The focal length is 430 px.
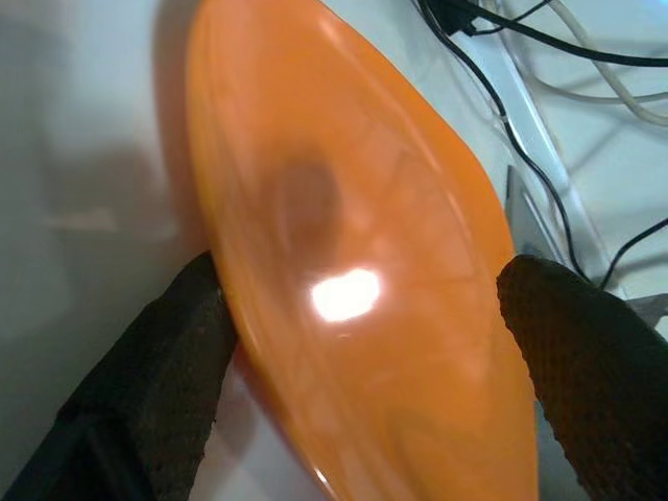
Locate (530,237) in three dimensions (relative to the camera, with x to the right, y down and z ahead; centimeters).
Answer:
(19.4, -2.0, 41.5)

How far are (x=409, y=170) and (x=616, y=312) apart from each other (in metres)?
0.156

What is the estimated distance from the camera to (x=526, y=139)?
468 millimetres

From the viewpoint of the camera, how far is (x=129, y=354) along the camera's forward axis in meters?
0.064

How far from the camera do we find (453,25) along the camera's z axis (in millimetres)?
374

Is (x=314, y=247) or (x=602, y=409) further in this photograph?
(x=314, y=247)

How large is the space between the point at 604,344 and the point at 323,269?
0.295 feet

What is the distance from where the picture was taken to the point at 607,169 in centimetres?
47.0

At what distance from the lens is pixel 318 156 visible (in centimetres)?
16.1

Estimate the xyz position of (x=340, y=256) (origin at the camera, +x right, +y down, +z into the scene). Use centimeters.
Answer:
(0.2, 0.0, 15.3)

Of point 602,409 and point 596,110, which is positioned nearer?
point 602,409

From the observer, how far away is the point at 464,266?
0.228 m

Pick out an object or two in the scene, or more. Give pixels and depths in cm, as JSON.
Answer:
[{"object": "plate", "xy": [356, 283], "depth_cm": 15.5}]

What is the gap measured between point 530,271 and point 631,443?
4.1 centimetres

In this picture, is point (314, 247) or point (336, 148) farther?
point (336, 148)

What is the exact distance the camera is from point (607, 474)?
64 millimetres

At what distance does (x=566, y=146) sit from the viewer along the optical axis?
0.468 m

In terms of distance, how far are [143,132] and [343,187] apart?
82 mm
